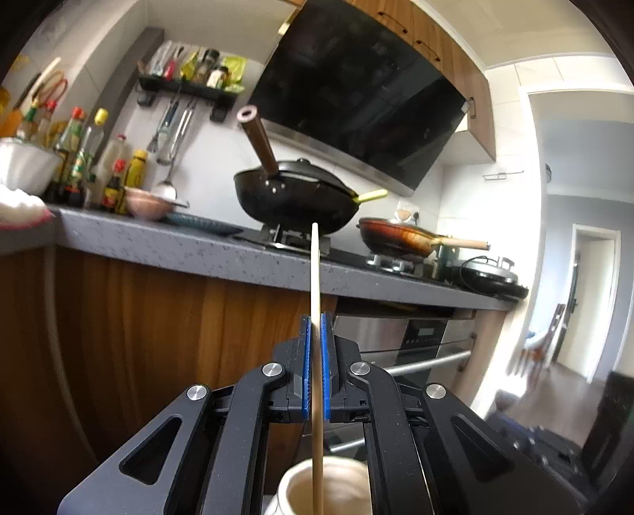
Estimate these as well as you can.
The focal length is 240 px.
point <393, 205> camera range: 1195 mm
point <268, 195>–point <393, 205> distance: 851 mm
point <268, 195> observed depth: 522 mm
